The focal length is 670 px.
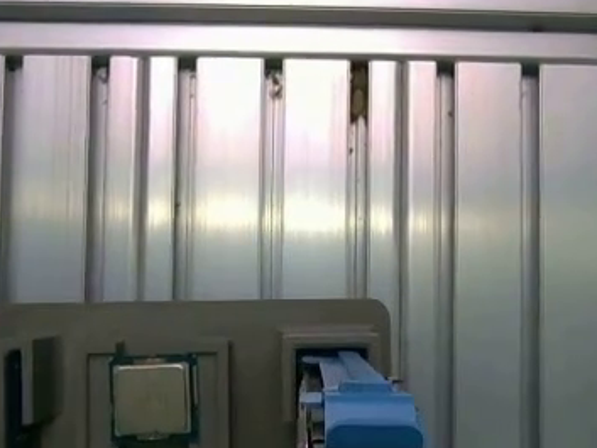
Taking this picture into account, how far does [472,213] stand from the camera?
31.1 cm

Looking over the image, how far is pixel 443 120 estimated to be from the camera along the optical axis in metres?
0.318

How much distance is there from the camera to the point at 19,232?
0.311 m

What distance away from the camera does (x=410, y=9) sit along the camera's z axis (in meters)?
0.320

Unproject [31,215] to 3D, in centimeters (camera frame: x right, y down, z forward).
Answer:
(-12.2, -0.4, 31.1)

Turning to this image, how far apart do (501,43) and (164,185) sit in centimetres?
17.0

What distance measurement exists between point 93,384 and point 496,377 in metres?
0.179

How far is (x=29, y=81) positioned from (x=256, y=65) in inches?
4.14

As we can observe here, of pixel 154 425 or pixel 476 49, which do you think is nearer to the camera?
pixel 154 425

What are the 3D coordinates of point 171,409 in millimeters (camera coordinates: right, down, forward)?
(-53, 78, 278)

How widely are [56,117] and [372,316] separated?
17.2cm

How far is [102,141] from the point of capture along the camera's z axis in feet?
1.041

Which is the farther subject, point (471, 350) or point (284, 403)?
point (471, 350)

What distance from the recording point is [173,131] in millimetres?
316

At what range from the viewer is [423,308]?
305 mm

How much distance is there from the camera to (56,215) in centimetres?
31.1

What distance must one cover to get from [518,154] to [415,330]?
0.095 meters

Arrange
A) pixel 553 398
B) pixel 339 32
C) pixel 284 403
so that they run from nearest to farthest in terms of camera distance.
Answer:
pixel 284 403
pixel 553 398
pixel 339 32

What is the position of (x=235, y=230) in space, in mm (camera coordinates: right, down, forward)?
(-28, 4, 310)

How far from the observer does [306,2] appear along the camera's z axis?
320 millimetres

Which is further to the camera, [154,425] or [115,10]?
[115,10]

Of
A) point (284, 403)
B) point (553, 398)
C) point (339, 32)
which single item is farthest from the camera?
point (339, 32)

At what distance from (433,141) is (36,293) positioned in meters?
0.195
